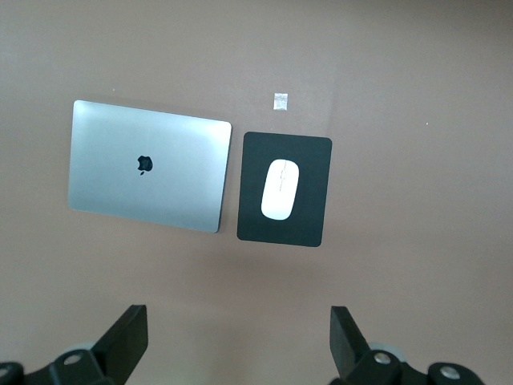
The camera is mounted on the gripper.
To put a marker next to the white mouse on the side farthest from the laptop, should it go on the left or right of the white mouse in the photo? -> right
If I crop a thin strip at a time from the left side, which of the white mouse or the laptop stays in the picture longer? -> the white mouse
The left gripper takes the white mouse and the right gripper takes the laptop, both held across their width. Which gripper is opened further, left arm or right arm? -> right arm
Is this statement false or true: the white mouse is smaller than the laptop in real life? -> true
